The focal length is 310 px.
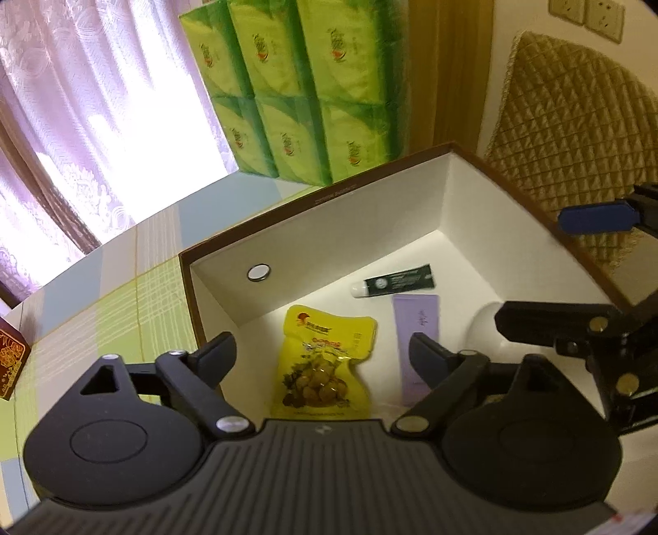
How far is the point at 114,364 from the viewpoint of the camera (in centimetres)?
7.8

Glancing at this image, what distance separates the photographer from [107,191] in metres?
1.075

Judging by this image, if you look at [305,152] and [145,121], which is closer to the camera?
[305,152]

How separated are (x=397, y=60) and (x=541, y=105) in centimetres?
44.6

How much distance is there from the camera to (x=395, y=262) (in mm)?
309

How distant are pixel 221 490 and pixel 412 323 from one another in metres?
0.239

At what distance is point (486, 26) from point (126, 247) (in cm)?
83.2

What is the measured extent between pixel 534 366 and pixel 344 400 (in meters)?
0.168

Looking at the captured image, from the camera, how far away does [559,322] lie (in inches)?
3.39

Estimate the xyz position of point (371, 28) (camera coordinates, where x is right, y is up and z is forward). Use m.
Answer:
(0.041, 0.197, 0.202)

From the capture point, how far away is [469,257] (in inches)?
11.58

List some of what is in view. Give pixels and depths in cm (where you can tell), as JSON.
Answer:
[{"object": "dark green tube", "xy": [395, 282], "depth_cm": 28.6}, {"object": "red box", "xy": [9, 363]}, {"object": "lilac tube", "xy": [415, 315], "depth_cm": 26.5}, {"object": "yellow snack pouch", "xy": [325, 367], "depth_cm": 23.5}]

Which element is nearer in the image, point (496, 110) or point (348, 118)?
point (348, 118)

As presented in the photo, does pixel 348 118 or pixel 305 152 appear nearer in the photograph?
pixel 348 118

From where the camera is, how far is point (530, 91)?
0.447 m

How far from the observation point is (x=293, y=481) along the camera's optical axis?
4.4 cm

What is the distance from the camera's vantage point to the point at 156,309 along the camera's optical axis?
0.313 metres

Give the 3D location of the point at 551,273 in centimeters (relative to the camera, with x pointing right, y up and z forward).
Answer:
(17.7, -0.9, 19.1)
